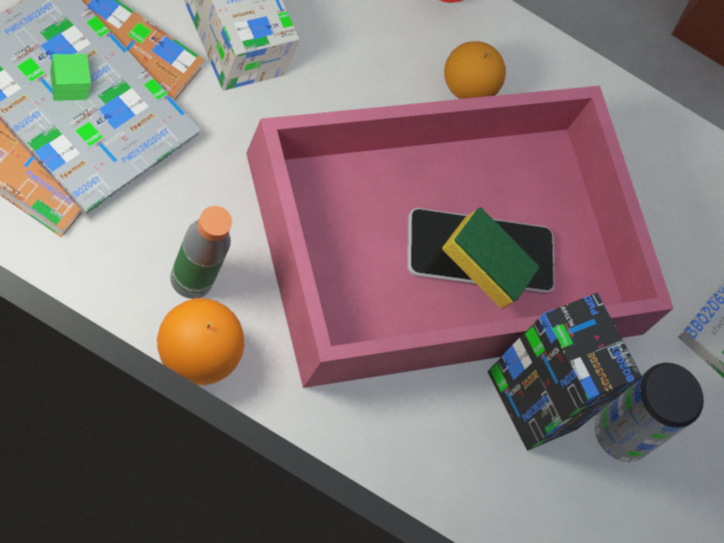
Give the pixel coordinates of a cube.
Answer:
(70, 77)

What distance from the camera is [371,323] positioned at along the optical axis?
1600mm

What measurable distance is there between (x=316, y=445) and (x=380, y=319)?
0.15 metres

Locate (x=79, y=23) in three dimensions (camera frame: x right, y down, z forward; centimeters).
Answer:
(-28.8, -25.3, 161.9)

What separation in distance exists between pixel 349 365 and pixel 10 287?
46.0cm

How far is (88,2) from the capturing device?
164.4cm

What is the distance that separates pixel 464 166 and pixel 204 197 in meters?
0.29

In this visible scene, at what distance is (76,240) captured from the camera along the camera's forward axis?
61.28 inches

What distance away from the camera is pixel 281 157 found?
156.6 cm

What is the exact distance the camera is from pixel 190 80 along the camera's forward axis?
1.66m

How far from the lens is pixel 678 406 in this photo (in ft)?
4.97

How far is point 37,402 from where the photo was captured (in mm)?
1280

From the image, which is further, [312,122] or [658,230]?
[658,230]

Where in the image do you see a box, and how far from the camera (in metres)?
(563, 371), 1.474 metres

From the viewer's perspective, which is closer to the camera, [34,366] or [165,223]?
[34,366]

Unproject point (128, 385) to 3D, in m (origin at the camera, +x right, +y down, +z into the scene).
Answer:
(-0.170, 0.083, 1.156)

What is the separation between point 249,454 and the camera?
114.9 centimetres

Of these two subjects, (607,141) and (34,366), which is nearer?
(34,366)

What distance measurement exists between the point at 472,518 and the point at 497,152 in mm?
409
